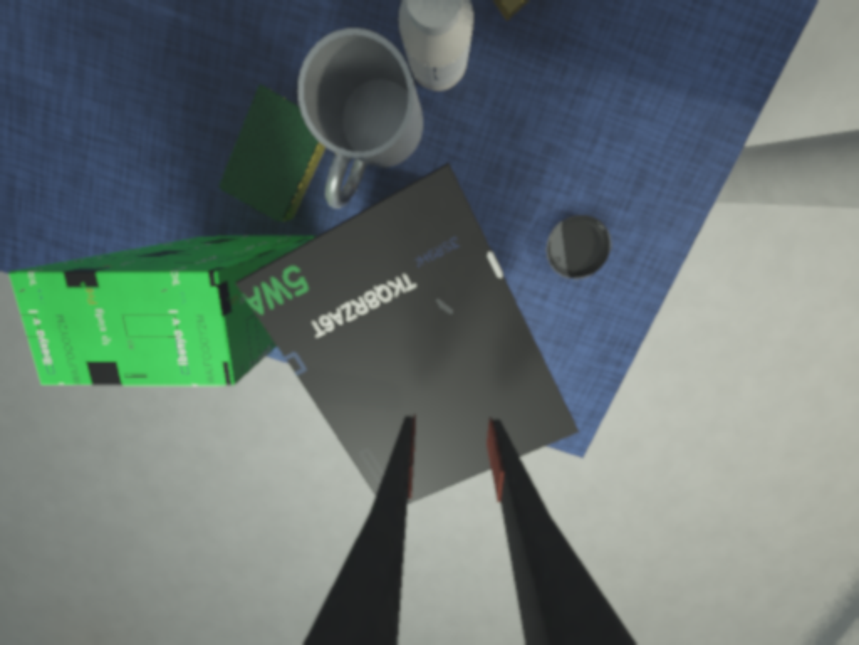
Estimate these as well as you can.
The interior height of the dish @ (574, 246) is 6 millimetres.
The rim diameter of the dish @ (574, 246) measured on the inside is 52 millimetres.
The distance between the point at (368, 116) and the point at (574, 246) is 202 millimetres.
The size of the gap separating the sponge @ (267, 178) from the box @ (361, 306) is 55 millimetres.
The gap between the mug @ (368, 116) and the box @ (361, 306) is 19 millimetres.
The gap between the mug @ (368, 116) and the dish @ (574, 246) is 132 millimetres.
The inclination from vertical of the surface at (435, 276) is 90°.
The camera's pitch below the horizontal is 73°.
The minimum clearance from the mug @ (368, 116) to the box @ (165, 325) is 39 millimetres.
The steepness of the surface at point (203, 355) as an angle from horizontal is 0°.
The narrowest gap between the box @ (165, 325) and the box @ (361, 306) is 39 millimetres.
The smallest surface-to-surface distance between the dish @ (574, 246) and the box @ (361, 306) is 47 millimetres.
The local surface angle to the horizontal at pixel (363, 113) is 0°.
